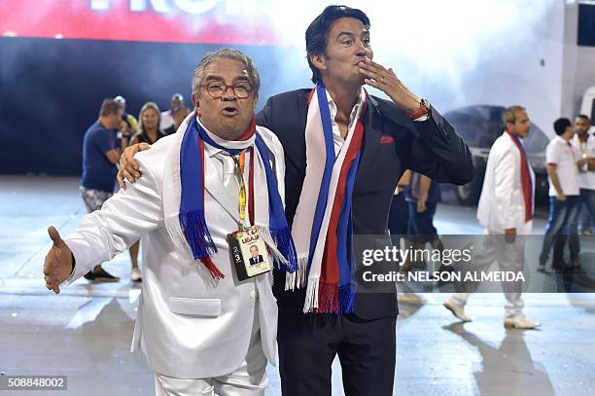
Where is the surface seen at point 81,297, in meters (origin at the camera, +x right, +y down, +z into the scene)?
(-1.84, 0.84, 7.21)

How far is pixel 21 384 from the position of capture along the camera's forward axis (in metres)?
4.89

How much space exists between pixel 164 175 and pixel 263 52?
43.2 ft

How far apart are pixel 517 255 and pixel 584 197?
9.47 feet

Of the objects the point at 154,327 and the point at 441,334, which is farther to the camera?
the point at 441,334

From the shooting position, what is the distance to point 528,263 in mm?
7000

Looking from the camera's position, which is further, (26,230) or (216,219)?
(26,230)

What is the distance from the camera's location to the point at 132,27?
13102mm

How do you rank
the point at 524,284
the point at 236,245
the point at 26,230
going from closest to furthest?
1. the point at 236,245
2. the point at 524,284
3. the point at 26,230

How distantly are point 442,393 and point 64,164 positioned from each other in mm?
14627

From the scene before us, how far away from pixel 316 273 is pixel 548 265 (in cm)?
591

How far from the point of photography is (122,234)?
2.69 metres

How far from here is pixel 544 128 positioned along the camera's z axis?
1222 centimetres

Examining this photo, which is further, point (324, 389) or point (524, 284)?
point (524, 284)

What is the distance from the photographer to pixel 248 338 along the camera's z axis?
2779 millimetres

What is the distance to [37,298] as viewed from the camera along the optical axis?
7.08 meters

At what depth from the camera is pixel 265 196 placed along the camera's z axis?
2.76m

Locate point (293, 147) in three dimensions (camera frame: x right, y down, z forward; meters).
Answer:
(-0.02, -0.18, 3.00)

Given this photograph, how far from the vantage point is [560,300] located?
24.7ft

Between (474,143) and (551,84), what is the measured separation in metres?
1.41

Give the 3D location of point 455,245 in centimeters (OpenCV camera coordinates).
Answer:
(94, 28, 502)

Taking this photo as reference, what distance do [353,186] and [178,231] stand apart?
66 cm

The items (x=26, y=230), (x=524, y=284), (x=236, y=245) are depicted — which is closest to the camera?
(x=236, y=245)
